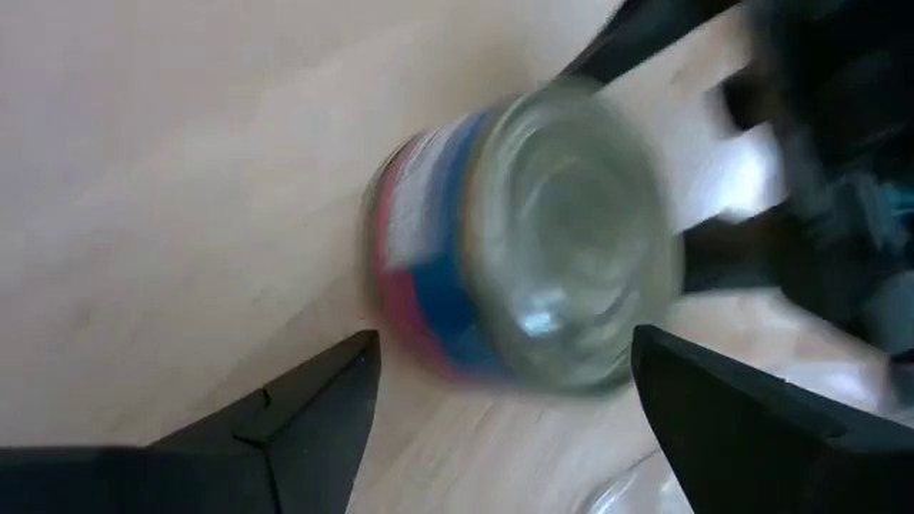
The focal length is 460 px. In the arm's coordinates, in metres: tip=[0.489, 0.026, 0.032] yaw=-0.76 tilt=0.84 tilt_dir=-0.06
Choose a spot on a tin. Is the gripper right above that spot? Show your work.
Tin: at (536, 250)
Where the gripper would land: (503, 342)
Error right in the picture ≈ -0.006 m (as if seen from straight overhead; perspective puts the point's pixel right of the landing spot)
Error up in the picture ≈ 0.019 m
Picture right, in the arm's axes = (cos(yaw), sin(yaw)) = (cos(-0.76), sin(-0.76)) = (0.725, -0.689)
Picture up, in the arm's axes = (-sin(yaw), cos(yaw)) = (0.689, 0.725)
Move = error right × picture right + error up × picture up = -0.006 × (0.725, -0.689) + 0.019 × (0.689, 0.725) = (0.009, 0.018) m
New position = tip + move = (0.489, 0.026) + (0.009, 0.018) = (0.498, 0.044) m
Length of the move = √(0.009² + 0.018²) = 0.02012 m
Lined up (within 0.02 m)? 0.02012 ≥ 0.02, so no
